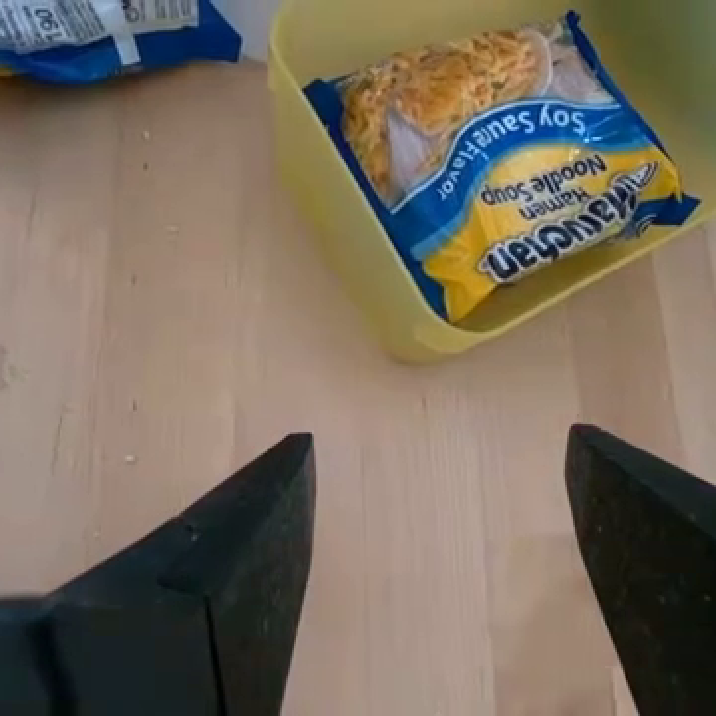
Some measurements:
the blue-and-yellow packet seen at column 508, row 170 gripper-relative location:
Right by 0.040 metres; up by 0.036 metres; forward by 0.161 metres.
